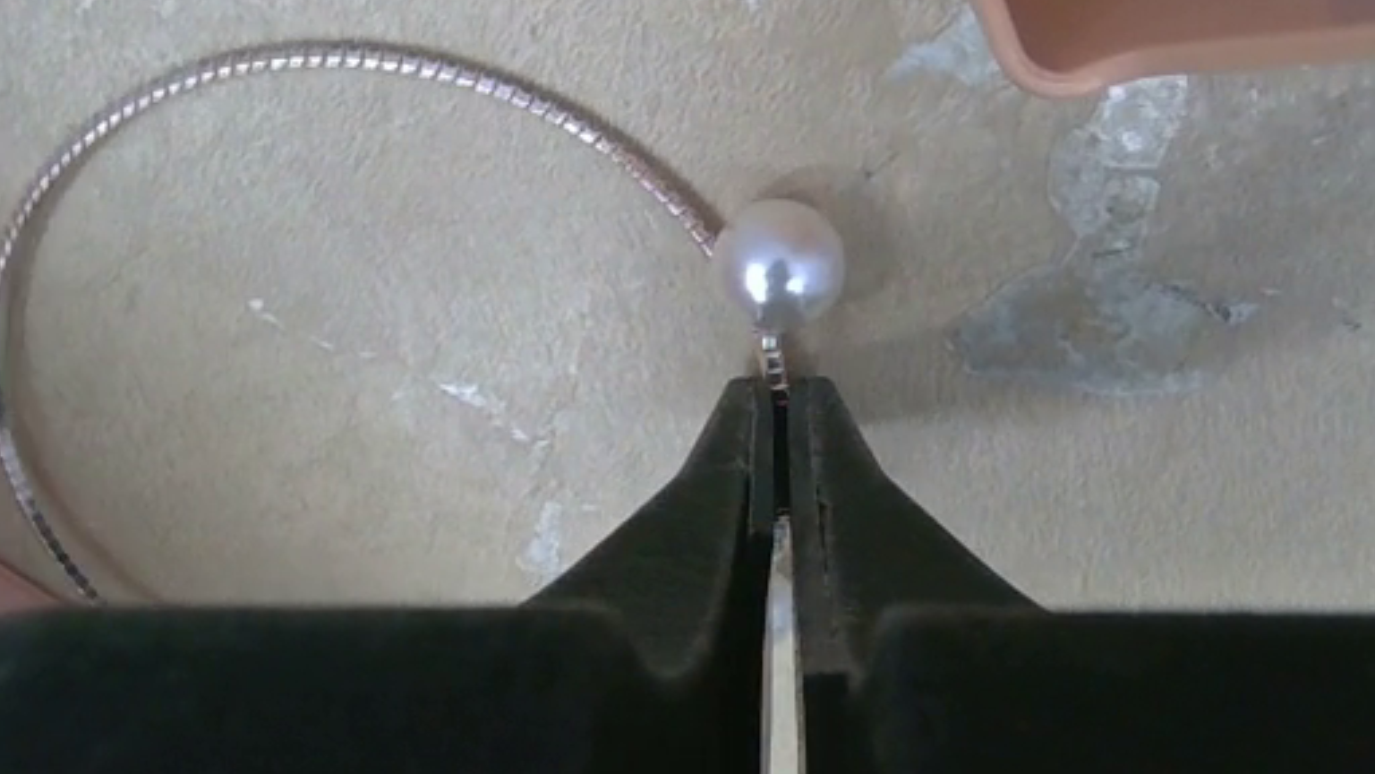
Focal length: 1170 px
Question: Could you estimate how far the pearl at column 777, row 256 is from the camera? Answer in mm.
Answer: 140 mm

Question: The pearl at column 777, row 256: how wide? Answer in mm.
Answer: 15 mm

